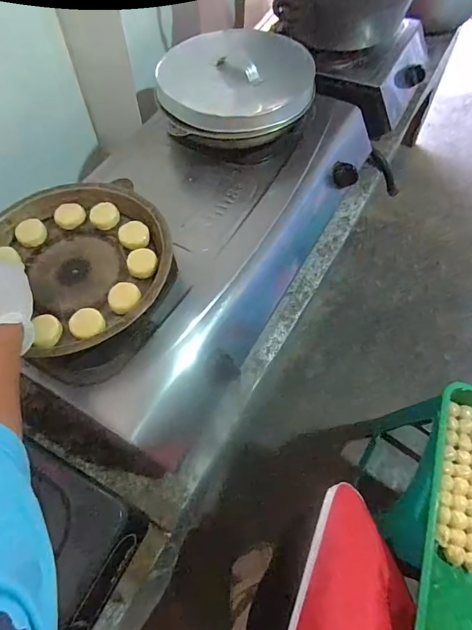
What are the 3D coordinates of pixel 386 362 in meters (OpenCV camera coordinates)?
(0.423, 0.133, 1.103)

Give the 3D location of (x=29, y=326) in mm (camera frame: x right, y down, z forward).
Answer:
(-223, 12, 426)

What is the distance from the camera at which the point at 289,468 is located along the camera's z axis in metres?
0.98

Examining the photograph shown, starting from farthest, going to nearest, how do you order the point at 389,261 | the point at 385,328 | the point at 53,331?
the point at 389,261 > the point at 385,328 > the point at 53,331

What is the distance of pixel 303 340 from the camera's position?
110.9 cm

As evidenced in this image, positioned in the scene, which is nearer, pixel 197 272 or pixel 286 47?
pixel 197 272

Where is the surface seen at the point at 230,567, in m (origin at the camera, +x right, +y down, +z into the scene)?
(-0.013, 0.562, 0.875)

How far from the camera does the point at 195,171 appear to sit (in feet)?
2.13

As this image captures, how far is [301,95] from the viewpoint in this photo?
2.076ft

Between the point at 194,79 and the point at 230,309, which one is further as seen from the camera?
the point at 194,79

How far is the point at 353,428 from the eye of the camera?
0.99 meters

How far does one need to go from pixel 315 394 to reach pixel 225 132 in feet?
2.37

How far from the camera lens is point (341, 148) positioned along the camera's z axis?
2.372ft

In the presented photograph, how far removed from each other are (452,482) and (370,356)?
0.62 metres

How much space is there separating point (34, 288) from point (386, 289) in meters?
0.95

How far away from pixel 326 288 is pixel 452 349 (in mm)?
383

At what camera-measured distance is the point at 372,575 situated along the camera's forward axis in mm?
455

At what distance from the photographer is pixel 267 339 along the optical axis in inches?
24.60

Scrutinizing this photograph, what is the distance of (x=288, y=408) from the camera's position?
3.456ft

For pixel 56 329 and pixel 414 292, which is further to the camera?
pixel 414 292

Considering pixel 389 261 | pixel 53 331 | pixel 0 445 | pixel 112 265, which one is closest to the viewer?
pixel 0 445

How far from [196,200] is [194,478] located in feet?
1.35

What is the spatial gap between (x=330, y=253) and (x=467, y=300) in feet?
2.15
